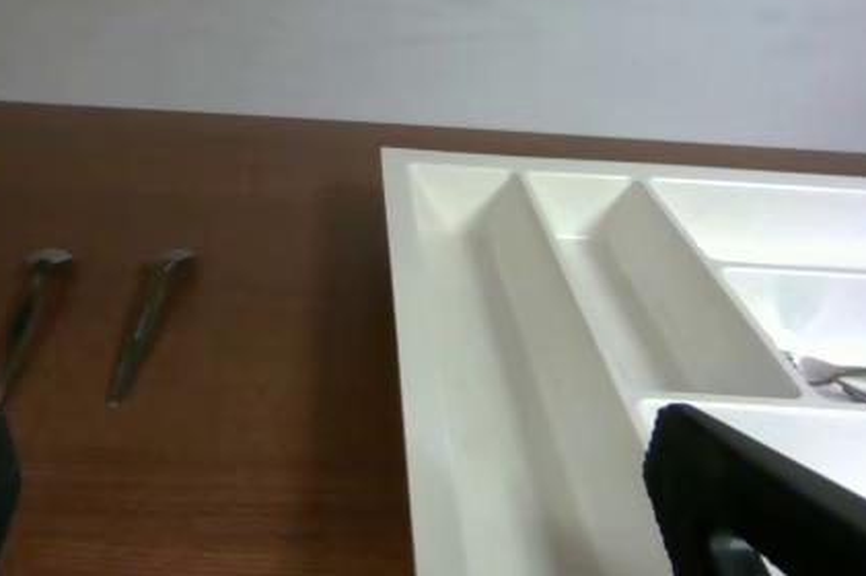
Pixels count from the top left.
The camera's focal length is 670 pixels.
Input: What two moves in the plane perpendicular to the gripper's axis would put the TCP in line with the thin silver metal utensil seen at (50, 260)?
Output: left: 176 mm, down: 136 mm
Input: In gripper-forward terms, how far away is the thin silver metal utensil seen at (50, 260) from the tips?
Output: 281 mm
